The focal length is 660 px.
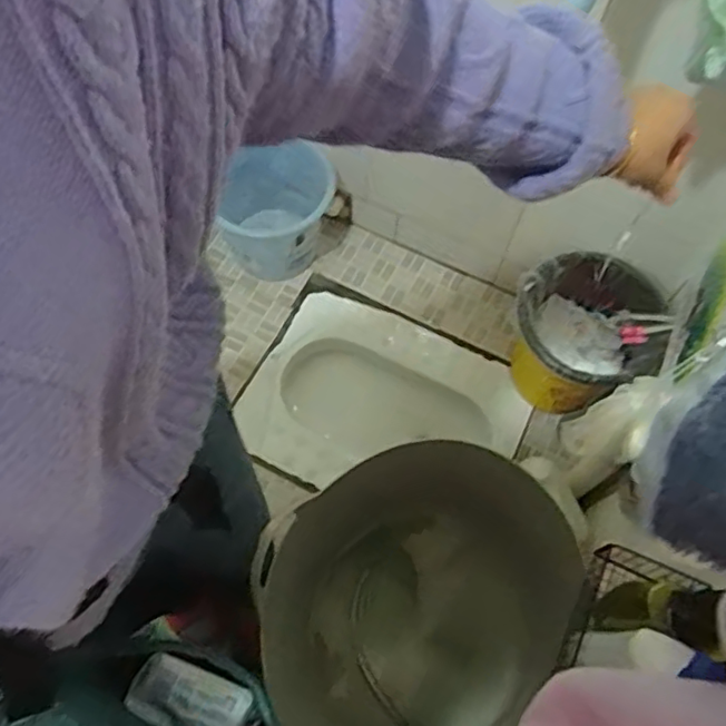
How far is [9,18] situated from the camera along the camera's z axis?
6.20 inches

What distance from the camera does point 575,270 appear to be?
47.20 inches

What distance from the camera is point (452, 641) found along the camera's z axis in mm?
1083

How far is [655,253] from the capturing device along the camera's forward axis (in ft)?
3.550

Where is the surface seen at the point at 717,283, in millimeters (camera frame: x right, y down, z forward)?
(335, -76, 618)

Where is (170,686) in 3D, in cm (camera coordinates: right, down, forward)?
(-17.8, 29.9, 62.5)

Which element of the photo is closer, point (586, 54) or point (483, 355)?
point (586, 54)

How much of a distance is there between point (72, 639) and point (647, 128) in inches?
20.71

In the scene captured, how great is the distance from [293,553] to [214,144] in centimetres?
99.4

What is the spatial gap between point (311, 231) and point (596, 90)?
2.905ft

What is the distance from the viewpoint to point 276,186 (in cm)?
139.7

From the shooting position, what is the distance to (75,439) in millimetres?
208

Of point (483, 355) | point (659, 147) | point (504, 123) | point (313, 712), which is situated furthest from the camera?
point (483, 355)

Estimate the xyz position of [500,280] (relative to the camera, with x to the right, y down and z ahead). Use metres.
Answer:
(0.290, -0.177, 1.383)

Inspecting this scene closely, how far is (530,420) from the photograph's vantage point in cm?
131.1

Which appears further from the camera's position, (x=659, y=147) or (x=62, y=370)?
(x=659, y=147)

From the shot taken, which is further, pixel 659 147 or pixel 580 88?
pixel 659 147

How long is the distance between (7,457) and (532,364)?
1227 millimetres

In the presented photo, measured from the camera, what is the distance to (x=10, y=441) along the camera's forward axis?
18.4 centimetres

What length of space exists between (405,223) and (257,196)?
12.75 inches

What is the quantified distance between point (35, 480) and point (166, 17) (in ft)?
0.473

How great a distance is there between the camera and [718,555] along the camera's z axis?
170mm

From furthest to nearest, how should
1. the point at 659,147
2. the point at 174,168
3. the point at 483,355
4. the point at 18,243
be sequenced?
the point at 483,355, the point at 659,147, the point at 174,168, the point at 18,243
